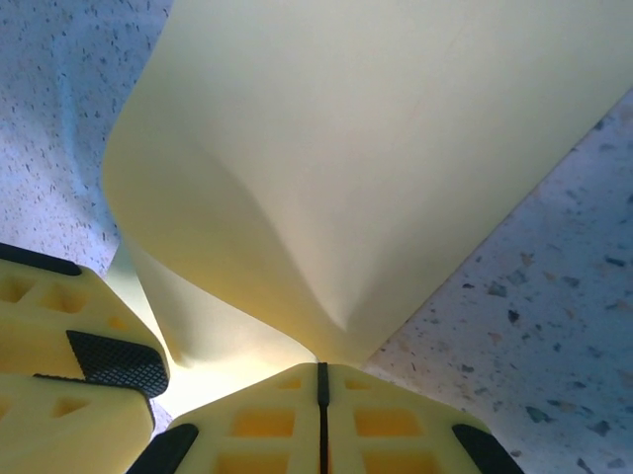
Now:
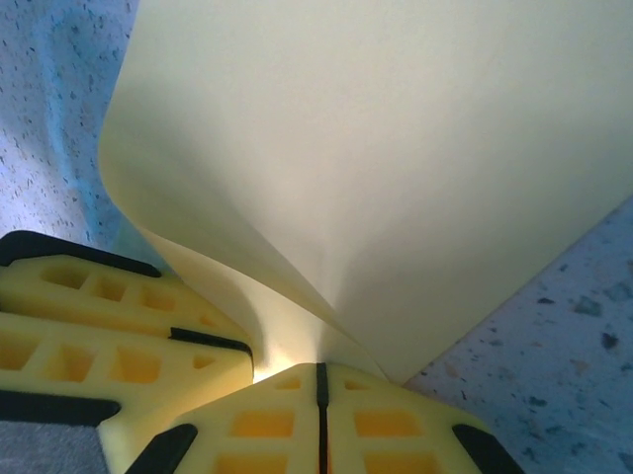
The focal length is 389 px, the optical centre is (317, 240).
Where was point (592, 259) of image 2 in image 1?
[498, 252]
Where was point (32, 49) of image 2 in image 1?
[63, 75]
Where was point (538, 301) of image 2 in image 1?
[463, 286]
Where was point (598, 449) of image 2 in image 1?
[512, 405]
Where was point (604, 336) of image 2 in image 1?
[510, 312]
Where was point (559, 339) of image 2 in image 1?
[479, 316]
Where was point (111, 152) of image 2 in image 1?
[128, 163]
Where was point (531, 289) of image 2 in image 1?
[457, 277]
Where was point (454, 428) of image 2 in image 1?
on the gripper
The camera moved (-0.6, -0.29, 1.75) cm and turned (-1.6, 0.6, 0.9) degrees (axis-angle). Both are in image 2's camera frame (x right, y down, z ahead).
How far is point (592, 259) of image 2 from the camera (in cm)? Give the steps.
Same point in image 1: (498, 252)
Lens distortion: small
With the camera's turn undone = (498, 252) rotated by (1.6, -0.6, -0.9) degrees = (493, 238)
Disparity in x = 493 - 592 = -99 px
Pixels from centre = 493 - 317 = 176 px
Depth = (focal length * move right - pixels from centre * move ahead) / disparity = (389 * (-0.6) - 176 * 1.75) / (-99) = (-233.4 - 308) / (-99) = -541.4 / (-99) = 5.5 cm
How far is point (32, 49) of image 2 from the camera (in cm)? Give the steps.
Same point in image 1: (63, 75)
Lens distortion: small
With the camera's turn undone = (63, 75) rotated by (1.6, -0.6, -0.9) degrees = (51, 65)
Disparity in x = 51 - 32 = 19 px
Pixels from centre = 51 - 317 = -266 px
Depth = (focal length * move right - pixels from centre * move ahead) / disparity = (389 * (-0.6) - (-266) * 1.75) / 19 = (-233.4 - (-465.5)) / 19 = 232.1 / 19 = 12.2 cm
